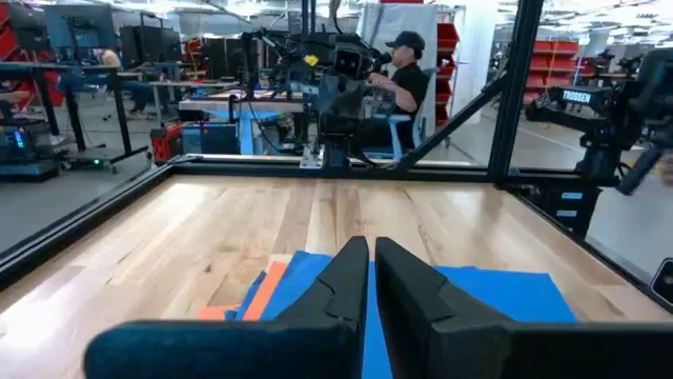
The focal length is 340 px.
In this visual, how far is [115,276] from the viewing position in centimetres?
40.7

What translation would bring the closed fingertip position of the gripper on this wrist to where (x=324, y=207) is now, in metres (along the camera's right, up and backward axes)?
(-0.036, -0.008, -0.510)

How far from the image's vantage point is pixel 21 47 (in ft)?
10.909

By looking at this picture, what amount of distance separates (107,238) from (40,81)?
4.084m

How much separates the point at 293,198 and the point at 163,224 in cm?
23.1

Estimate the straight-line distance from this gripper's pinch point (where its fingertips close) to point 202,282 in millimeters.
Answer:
348

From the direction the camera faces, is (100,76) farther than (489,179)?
Yes

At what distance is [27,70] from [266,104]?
2.850m

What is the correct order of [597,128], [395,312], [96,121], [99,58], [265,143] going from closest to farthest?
[395,312]
[597,128]
[265,143]
[99,58]
[96,121]

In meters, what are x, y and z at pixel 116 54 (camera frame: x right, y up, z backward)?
(-2.208, 1.373, -3.346)

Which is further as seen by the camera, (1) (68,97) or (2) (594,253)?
(1) (68,97)

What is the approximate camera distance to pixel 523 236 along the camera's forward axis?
0.536 metres

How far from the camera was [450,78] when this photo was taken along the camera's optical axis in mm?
3765

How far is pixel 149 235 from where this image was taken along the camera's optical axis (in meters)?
0.504

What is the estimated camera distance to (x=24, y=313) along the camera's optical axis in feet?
1.124

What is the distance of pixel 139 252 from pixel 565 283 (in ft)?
1.809

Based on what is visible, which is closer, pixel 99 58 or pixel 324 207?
pixel 324 207

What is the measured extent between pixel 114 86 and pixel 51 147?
2.950 feet

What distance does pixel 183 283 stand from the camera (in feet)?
1.303

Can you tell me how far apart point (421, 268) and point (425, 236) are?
0.463m

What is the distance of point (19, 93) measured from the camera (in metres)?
3.282

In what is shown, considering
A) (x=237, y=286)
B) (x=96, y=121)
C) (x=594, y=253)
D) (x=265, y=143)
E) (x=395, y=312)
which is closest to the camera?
(x=395, y=312)

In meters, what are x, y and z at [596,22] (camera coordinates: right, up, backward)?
(3.092, 2.035, -4.035)

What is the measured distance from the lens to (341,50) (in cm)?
56.7

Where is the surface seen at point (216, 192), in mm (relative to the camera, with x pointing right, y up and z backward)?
(-244, 1, -677)

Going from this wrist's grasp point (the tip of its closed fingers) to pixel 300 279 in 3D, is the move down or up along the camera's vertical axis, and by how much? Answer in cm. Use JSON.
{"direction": "down", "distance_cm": 8.4}

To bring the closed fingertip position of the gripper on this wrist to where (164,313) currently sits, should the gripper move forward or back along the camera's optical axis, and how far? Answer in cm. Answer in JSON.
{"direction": "forward", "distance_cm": 23.9}
